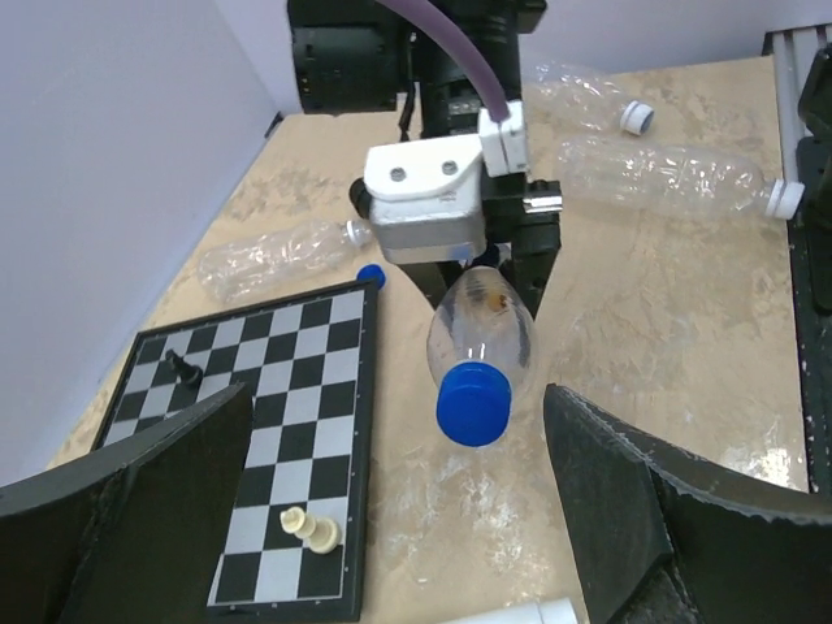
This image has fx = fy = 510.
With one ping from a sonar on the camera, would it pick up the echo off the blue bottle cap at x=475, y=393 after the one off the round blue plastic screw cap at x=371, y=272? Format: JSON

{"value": "no"}

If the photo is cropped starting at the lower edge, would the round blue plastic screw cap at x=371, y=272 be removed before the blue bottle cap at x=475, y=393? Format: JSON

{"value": "no"}

